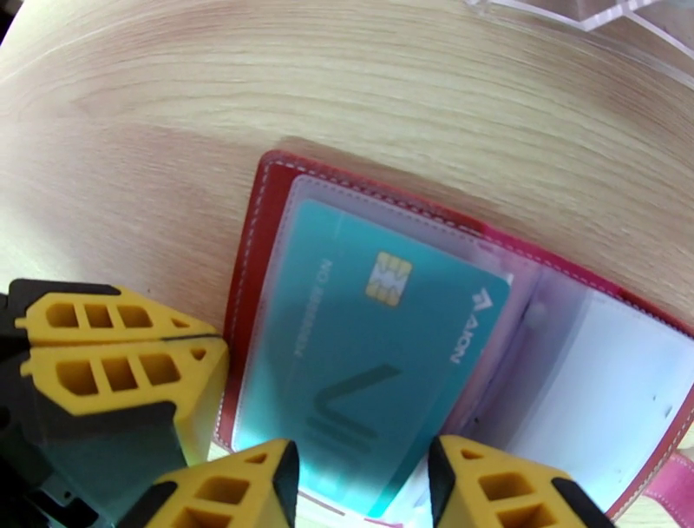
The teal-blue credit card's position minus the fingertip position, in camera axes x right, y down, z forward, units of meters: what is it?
(0.002, -0.037, -0.004)
